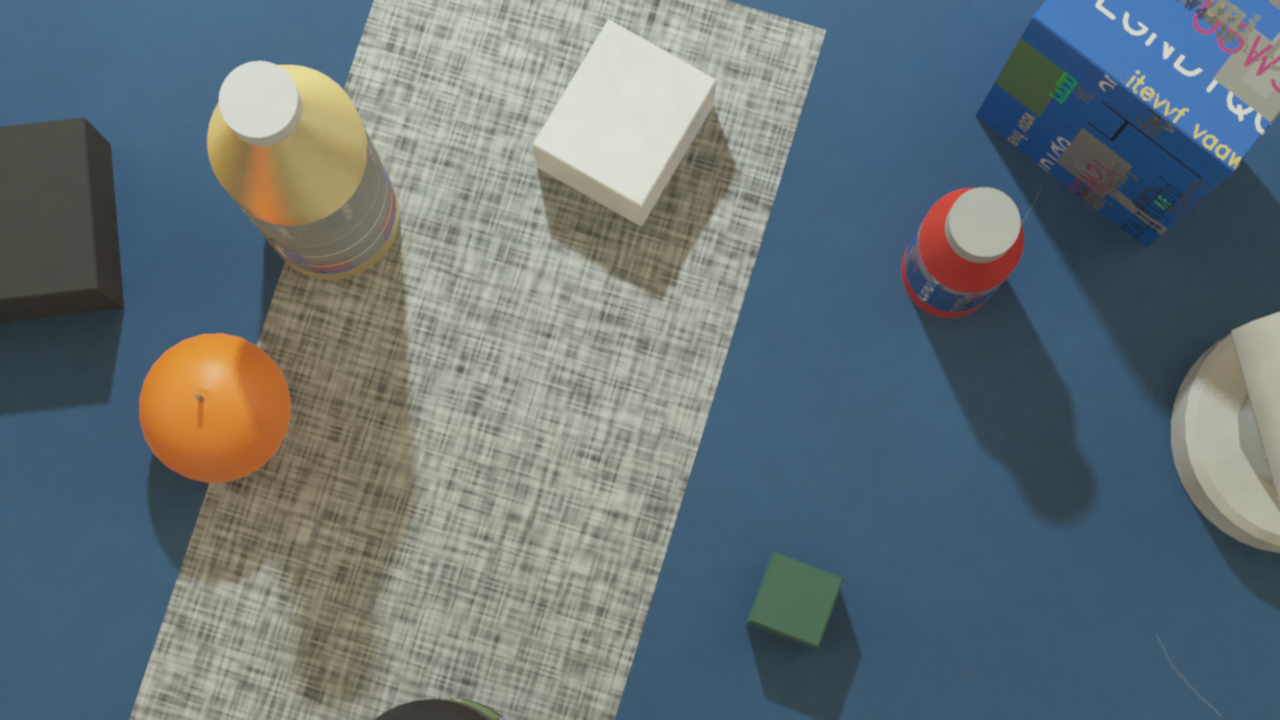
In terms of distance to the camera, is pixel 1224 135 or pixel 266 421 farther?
pixel 266 421

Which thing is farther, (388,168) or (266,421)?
(388,168)

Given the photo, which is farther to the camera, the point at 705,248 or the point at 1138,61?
the point at 705,248

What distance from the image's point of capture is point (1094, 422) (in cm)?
101.0

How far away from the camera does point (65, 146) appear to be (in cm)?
97.8

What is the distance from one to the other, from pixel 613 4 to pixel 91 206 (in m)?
0.263

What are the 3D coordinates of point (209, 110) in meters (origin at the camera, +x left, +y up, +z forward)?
(0.205, 0.119, 1.033)

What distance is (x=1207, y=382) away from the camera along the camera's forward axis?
0.978 meters

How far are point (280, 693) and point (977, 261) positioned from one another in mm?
371

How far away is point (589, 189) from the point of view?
3.309 feet

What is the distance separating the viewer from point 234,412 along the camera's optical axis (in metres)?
0.951

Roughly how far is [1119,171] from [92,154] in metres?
0.463

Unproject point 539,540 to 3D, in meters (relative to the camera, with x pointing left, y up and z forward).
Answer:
(0.046, -0.083, 1.002)

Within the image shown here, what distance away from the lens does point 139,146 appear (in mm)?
1031

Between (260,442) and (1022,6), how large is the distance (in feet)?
1.363

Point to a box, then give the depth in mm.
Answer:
[624, 122], 987 mm

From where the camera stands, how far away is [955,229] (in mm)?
914

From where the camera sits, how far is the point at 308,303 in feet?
3.343
